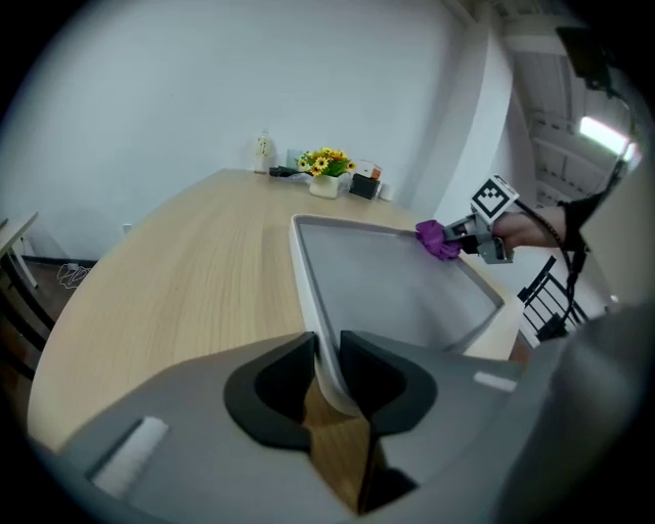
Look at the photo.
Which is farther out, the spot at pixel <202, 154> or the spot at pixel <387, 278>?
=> the spot at pixel <202, 154>
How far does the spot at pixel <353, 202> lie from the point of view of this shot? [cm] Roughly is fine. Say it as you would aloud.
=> fifty-eight centimetres
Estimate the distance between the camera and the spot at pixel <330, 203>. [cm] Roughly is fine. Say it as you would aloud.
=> forty-eight centimetres
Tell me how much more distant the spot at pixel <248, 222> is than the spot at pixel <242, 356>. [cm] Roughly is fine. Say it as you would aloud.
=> nineteen centimetres
